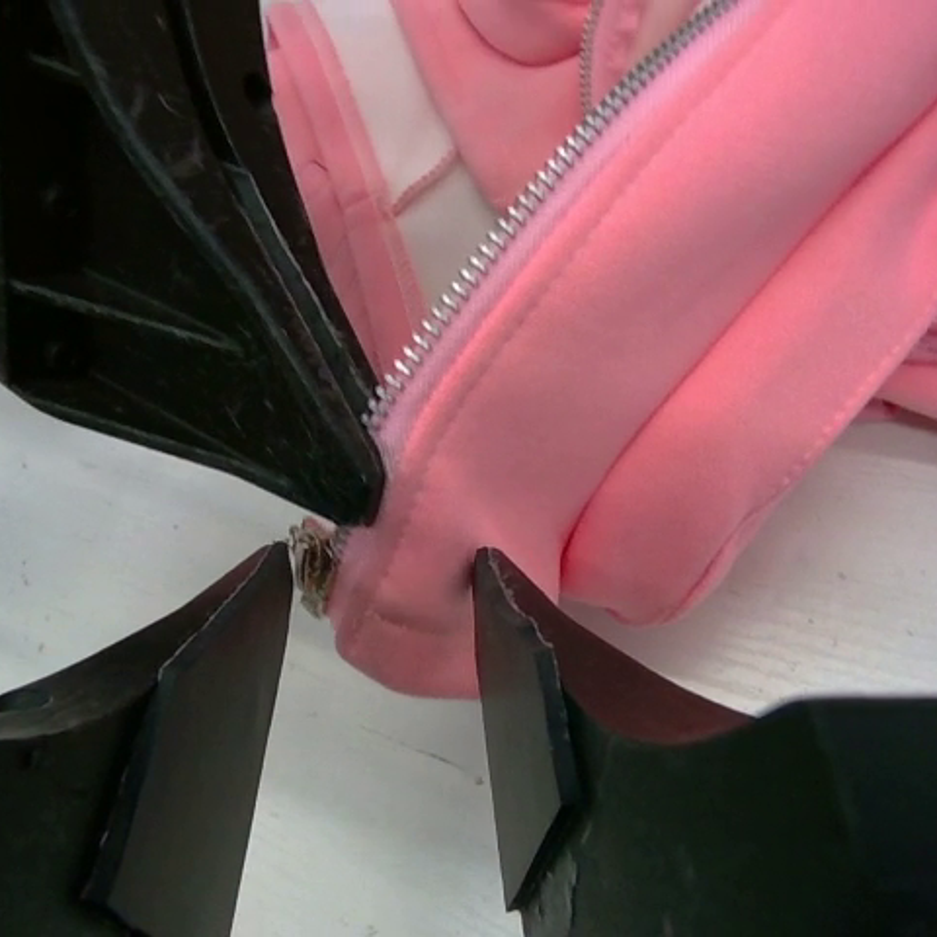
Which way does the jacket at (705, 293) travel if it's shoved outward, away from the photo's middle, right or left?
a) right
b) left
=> a) right
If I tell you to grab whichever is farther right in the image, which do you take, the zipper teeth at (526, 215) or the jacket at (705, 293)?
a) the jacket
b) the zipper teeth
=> a) the jacket
